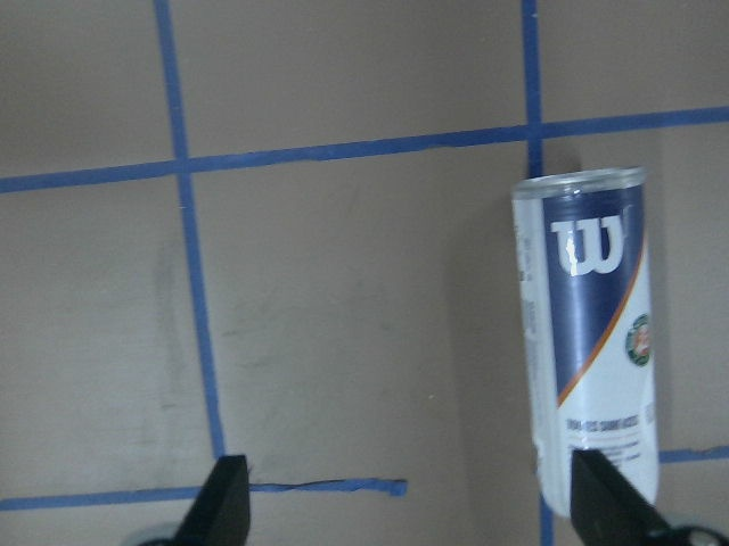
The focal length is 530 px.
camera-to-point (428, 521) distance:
39.7 cm.
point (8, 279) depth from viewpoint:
37.5 cm.
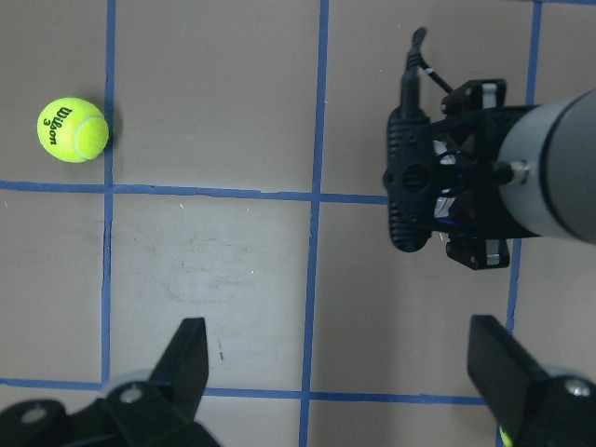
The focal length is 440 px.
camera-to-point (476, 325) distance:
13.7 cm.
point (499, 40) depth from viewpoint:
49.4 cm.
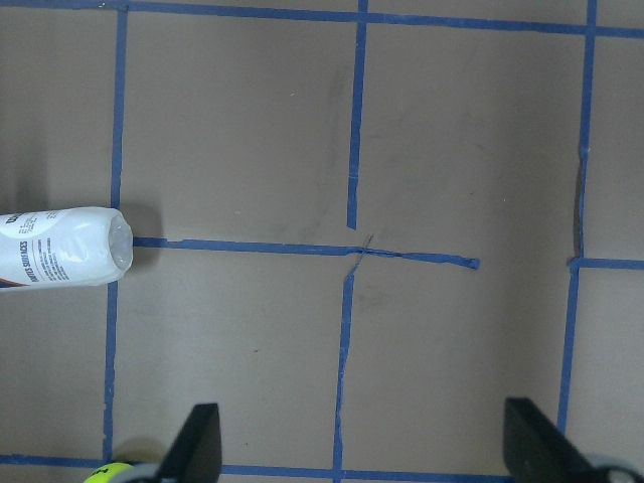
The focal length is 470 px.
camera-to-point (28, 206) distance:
47.8 cm.
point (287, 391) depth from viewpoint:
49.2 cm.
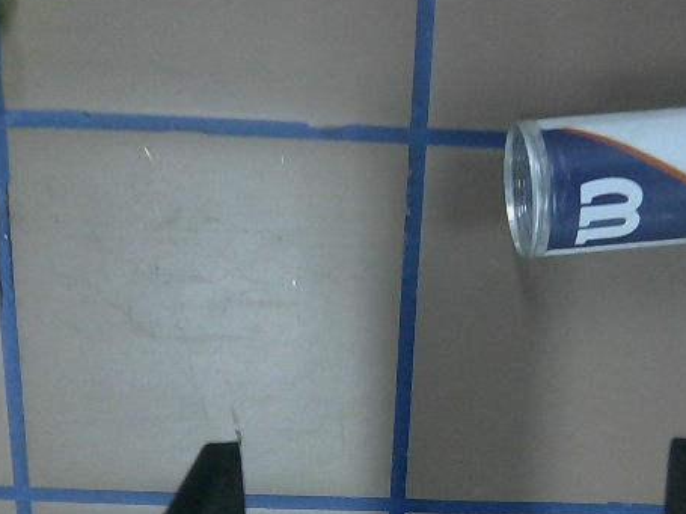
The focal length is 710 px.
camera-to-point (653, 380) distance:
42.6 cm.
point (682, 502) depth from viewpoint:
13.0 cm.
